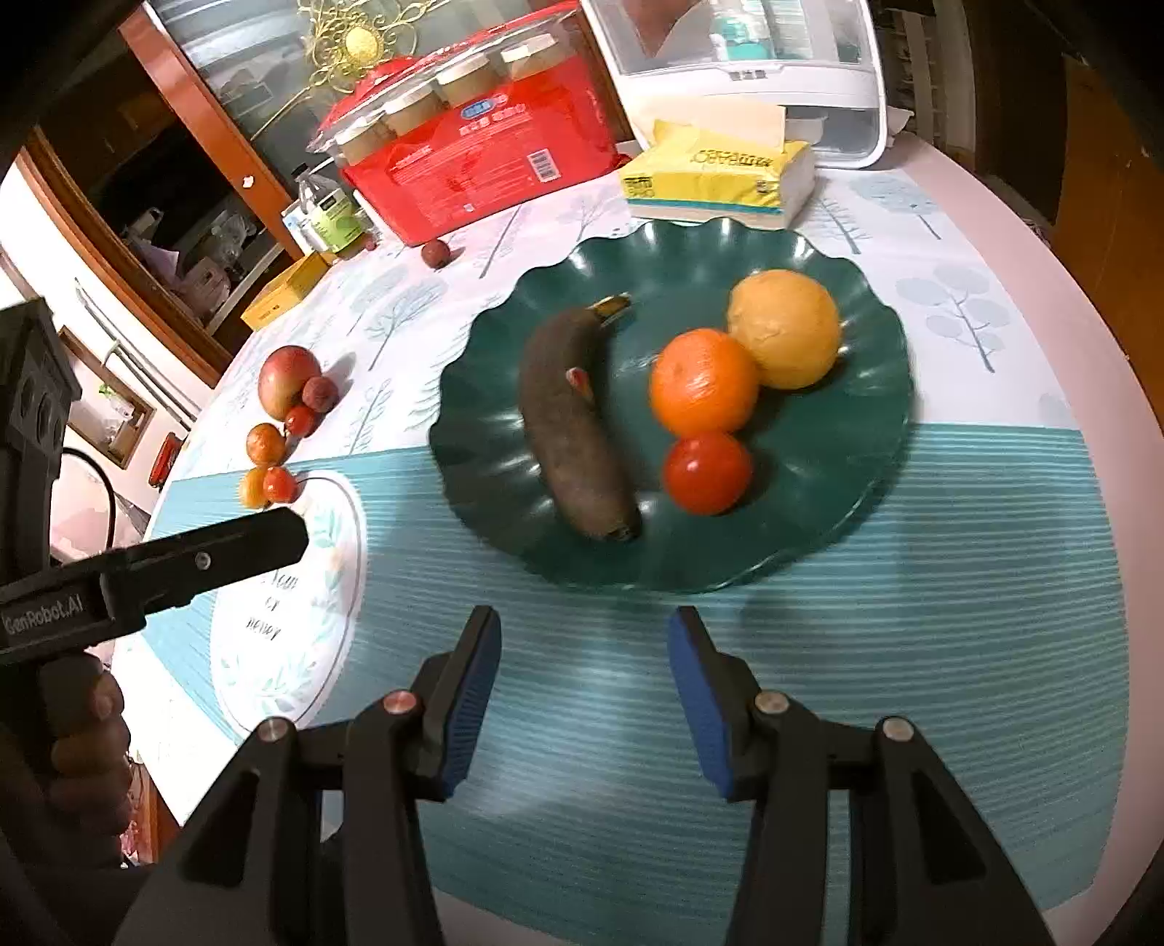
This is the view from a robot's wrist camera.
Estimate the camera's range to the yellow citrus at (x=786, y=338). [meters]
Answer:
0.154 m
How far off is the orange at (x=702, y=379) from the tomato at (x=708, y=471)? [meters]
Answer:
0.036 m
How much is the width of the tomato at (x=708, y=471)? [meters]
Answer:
0.033 m
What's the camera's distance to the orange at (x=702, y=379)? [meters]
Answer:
0.158 m
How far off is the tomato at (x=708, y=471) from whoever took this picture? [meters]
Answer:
0.150 m
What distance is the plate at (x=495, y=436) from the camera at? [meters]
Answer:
0.224 m
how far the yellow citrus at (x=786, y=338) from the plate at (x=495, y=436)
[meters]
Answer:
0.147 m
